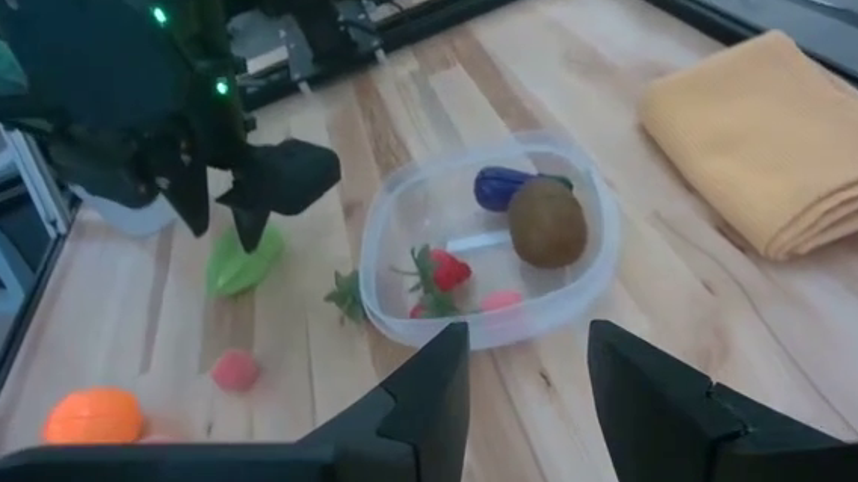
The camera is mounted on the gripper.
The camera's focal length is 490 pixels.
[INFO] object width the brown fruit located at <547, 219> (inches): 1.9
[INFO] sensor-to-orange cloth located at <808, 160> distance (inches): 12.4
